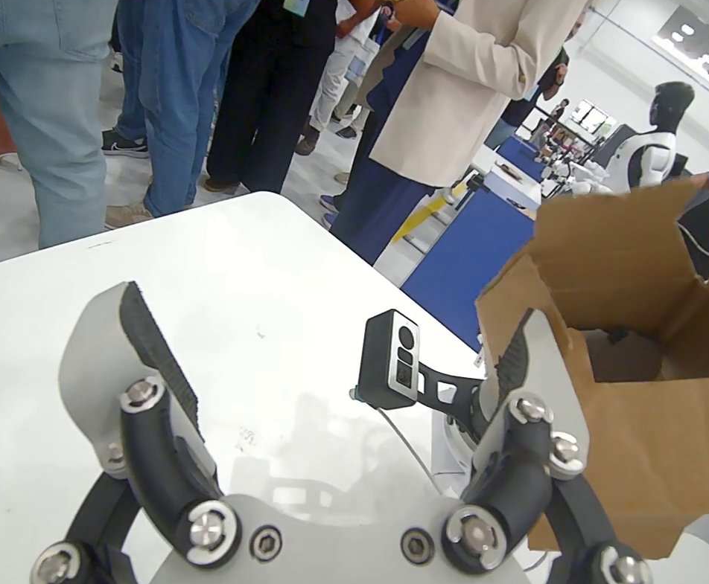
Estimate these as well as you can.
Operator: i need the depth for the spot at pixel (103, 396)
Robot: 77 millimeters
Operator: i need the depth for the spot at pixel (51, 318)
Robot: 333 millimeters
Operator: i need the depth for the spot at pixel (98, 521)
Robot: 70 millimeters
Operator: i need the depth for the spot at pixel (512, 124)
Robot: 2920 millimeters
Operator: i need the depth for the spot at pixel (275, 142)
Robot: 1606 millimeters
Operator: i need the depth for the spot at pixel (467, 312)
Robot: 1206 millimeters
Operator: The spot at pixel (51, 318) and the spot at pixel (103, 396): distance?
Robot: 356 millimeters
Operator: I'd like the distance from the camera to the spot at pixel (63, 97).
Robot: 568 millimeters
